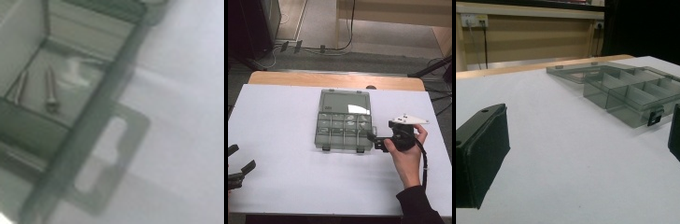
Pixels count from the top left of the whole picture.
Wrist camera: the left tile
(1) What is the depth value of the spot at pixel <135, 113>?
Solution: 22.0 centimetres
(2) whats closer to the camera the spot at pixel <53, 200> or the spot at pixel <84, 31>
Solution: the spot at pixel <53, 200>
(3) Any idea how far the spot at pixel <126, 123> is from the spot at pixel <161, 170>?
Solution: 2.5 centimetres
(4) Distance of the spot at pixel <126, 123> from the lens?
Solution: 21.7 centimetres
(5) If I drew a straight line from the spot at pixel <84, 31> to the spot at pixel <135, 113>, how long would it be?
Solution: 5.2 centimetres
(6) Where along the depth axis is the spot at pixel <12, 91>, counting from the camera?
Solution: 22.2 centimetres
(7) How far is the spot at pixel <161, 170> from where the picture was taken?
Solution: 20.6 centimetres
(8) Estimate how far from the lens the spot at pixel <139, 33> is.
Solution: 19.7 centimetres
